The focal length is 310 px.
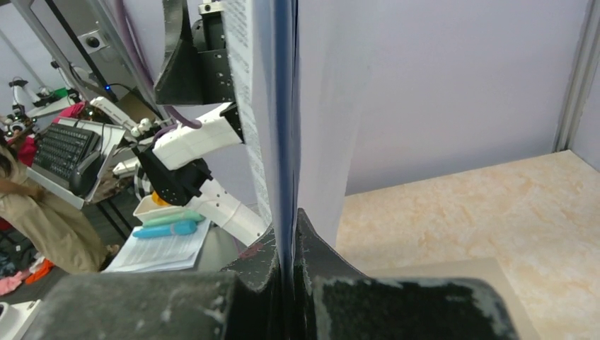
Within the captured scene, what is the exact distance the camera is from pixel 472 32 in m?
0.68

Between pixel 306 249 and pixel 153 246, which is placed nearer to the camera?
pixel 306 249

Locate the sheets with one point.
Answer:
[283,106]

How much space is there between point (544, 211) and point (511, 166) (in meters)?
0.17

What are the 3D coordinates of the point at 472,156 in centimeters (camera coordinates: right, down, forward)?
(49.7, -4.6, 87.7)

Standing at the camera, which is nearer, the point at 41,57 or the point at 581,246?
the point at 581,246

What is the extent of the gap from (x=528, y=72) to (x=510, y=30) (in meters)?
0.13

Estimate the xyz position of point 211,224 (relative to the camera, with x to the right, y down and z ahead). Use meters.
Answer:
(-0.282, 0.168, 0.976)

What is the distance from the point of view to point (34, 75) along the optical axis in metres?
3.16

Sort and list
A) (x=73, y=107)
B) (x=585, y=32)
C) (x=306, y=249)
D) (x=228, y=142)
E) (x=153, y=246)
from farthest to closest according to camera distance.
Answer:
(x=73, y=107) → (x=153, y=246) → (x=585, y=32) → (x=228, y=142) → (x=306, y=249)

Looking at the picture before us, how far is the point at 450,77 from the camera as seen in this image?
743 mm

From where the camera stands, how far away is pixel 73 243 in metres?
1.91

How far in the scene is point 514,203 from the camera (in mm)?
727

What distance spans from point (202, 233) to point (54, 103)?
3.16m

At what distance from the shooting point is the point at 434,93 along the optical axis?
0.77 meters

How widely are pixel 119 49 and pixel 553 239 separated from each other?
1031mm

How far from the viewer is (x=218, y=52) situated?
29.1 centimetres

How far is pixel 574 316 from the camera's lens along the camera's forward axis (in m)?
0.52
